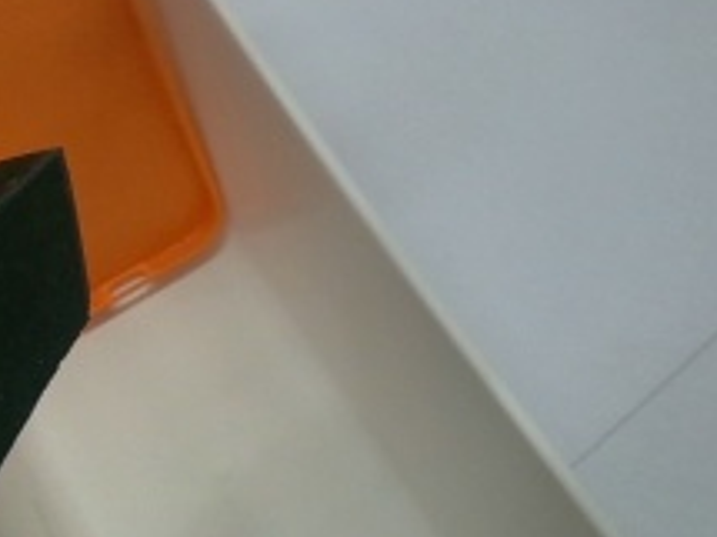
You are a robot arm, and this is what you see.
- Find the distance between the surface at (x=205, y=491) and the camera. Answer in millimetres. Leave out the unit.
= 209
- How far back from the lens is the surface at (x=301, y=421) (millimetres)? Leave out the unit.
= 221
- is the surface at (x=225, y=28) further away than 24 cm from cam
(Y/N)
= N.
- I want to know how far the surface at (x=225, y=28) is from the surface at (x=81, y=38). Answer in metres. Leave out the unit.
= 0.045
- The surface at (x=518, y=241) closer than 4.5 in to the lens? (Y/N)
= N.
